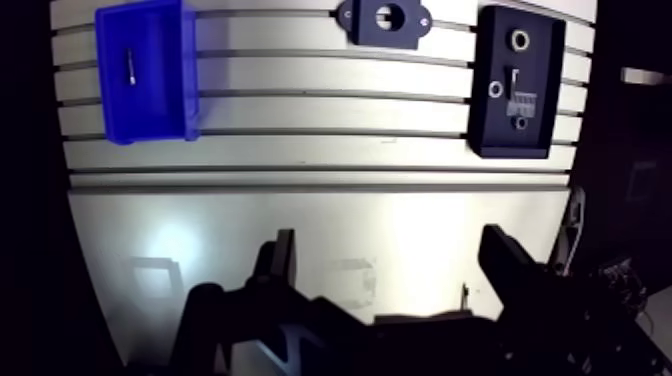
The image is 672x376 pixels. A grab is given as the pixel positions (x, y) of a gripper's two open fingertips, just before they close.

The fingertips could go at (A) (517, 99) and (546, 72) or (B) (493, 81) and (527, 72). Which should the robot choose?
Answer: B

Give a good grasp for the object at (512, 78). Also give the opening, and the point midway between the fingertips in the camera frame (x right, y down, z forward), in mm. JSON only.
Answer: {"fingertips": [[494, 93], [526, 66]], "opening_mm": 66, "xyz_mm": [261, -155, 469]}

